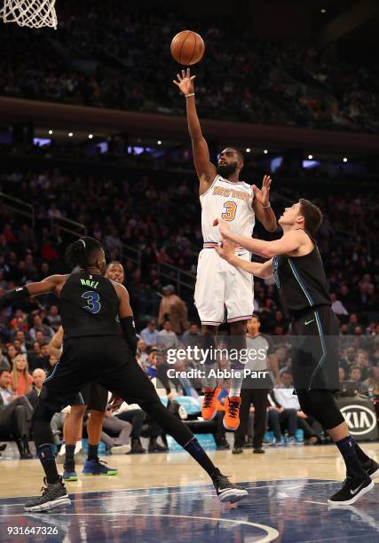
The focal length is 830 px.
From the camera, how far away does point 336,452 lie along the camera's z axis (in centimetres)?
1266

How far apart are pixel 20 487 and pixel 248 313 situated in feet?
9.92

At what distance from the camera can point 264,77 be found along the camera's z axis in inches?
1203

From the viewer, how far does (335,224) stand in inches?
1139

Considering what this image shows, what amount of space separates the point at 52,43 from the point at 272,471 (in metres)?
20.2

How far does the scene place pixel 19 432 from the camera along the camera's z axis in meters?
12.0

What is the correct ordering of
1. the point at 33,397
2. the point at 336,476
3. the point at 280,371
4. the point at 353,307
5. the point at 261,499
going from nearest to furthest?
the point at 261,499, the point at 336,476, the point at 33,397, the point at 280,371, the point at 353,307

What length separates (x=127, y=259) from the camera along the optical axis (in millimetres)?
22297

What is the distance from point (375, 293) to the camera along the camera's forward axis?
2505 cm

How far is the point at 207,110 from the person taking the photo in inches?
1086

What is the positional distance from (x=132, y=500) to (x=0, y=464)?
433cm

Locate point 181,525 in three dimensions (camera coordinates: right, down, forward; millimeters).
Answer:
(-57, 1825, 5973)

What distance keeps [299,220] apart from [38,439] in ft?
9.24

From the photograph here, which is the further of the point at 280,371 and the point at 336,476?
the point at 280,371

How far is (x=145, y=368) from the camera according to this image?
523 inches

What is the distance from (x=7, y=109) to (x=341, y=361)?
14.0 meters

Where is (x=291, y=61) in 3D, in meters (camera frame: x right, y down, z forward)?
(3.99, -8.20, 32.50)

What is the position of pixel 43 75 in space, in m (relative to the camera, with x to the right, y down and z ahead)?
(-4.46, -5.96, 25.33)

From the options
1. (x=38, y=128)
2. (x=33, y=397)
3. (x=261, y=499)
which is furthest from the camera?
(x=38, y=128)

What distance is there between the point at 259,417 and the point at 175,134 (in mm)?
17333

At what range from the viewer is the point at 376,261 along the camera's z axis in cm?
2684

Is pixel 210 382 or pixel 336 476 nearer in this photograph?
pixel 210 382

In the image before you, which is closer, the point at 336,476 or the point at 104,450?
the point at 336,476
